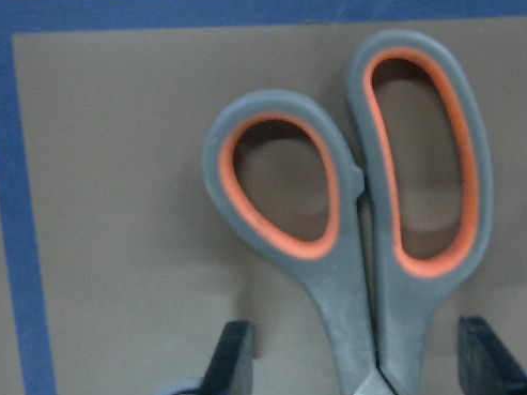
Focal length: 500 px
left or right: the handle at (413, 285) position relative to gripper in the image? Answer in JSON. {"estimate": "right"}
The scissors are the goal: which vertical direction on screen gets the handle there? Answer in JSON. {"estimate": "down"}
